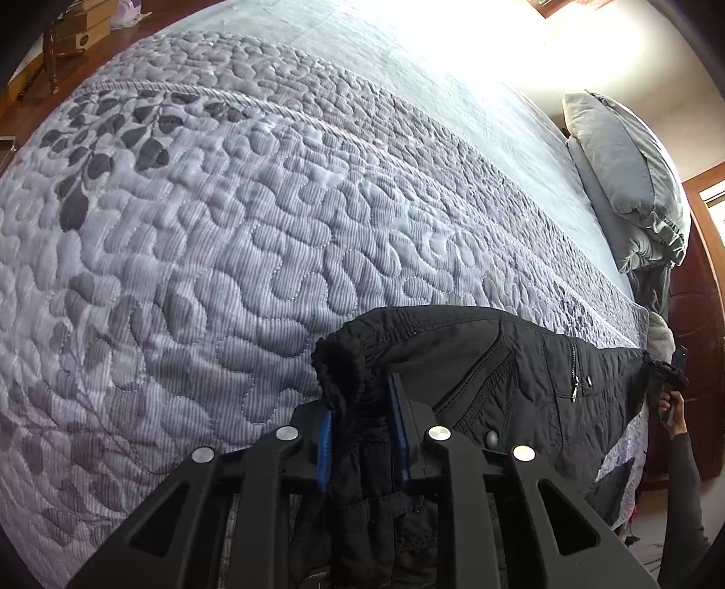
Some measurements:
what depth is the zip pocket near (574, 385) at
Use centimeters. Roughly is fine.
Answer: In camera coordinates, the zip pocket near (574, 385) has a depth of 21 centimeters.
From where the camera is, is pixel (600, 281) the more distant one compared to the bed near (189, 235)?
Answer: Yes.
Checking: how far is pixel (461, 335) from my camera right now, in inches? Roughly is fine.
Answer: The depth of pixel (461, 335) is 7 inches.
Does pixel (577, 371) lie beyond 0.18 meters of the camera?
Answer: Yes.
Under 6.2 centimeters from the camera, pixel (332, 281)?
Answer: No.
